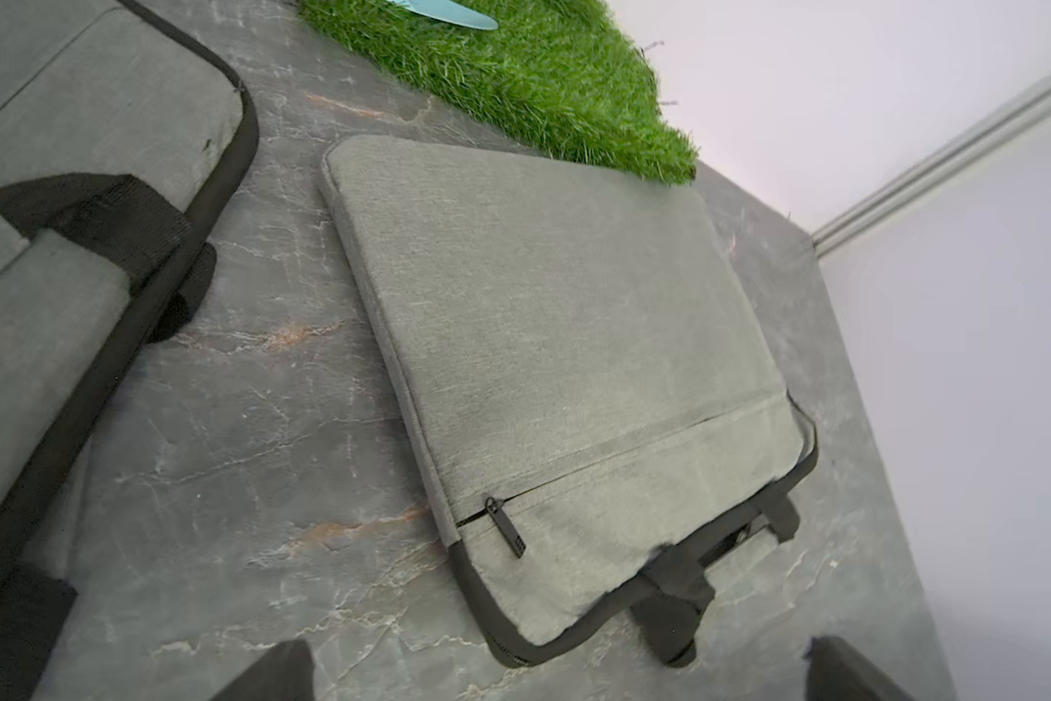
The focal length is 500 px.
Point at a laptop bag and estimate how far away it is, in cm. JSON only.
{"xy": [560, 336], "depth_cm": 32.4}
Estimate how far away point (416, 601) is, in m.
0.257
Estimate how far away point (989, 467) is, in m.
0.594
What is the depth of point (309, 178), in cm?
31.0
